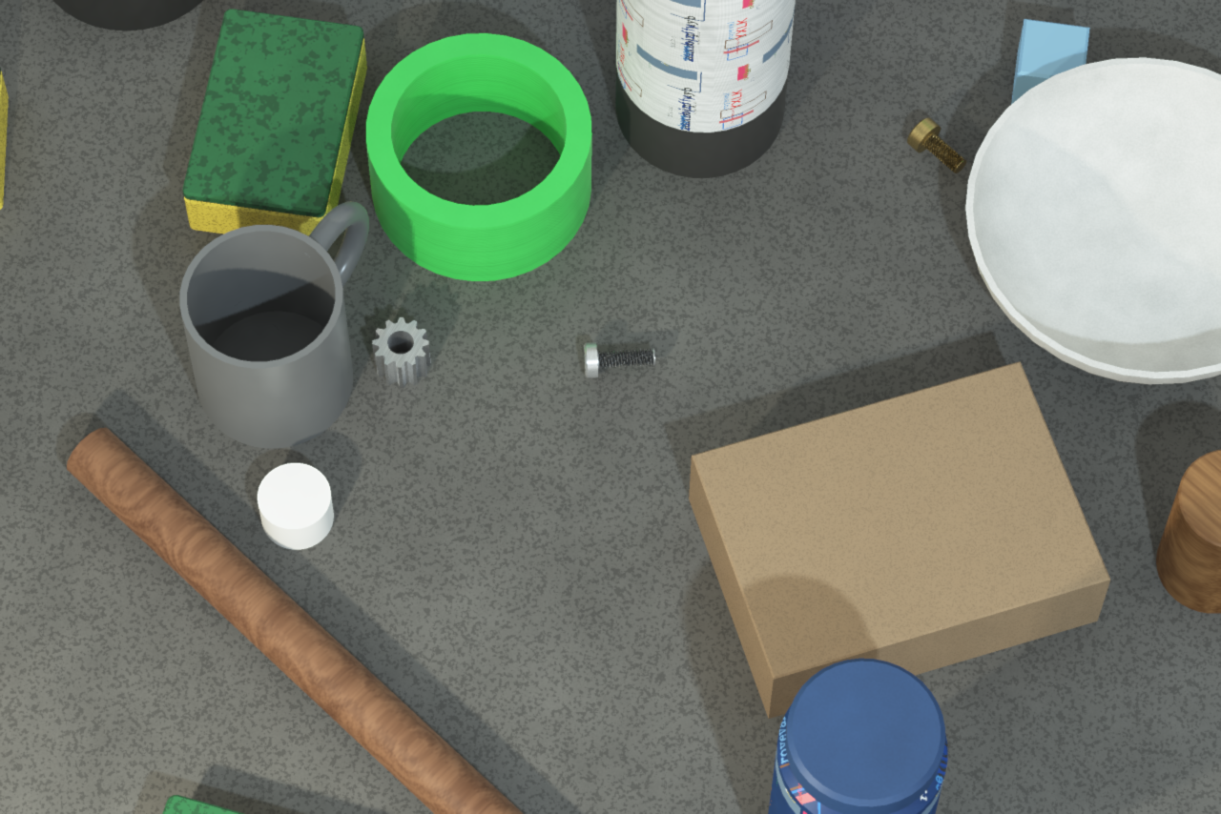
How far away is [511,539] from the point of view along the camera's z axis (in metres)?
1.548

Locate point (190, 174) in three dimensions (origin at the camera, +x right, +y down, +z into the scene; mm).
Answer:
(-182, -101, 1587)

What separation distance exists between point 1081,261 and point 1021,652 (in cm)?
18.7

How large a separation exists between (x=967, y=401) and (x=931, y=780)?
0.227 m

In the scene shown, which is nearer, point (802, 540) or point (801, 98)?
point (802, 540)

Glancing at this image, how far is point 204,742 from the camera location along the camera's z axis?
1.506 meters

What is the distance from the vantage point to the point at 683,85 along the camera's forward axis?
61.35 inches

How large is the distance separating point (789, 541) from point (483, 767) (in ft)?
0.512

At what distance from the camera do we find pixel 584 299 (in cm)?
159.9

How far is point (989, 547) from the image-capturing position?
1499 mm

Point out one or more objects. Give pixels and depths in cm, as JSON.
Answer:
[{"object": "cylinder", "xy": [296, 506], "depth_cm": 153.1}, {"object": "mug", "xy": [270, 318], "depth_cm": 159.0}]

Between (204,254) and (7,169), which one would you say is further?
(7,169)

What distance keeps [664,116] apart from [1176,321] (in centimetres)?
24.0

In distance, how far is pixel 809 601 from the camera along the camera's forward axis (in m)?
1.487

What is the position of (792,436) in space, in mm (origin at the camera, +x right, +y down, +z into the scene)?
(75, 12, 1521)

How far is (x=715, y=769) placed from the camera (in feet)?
4.929

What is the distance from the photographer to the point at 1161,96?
1.614 meters

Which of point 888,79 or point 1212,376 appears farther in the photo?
point 888,79
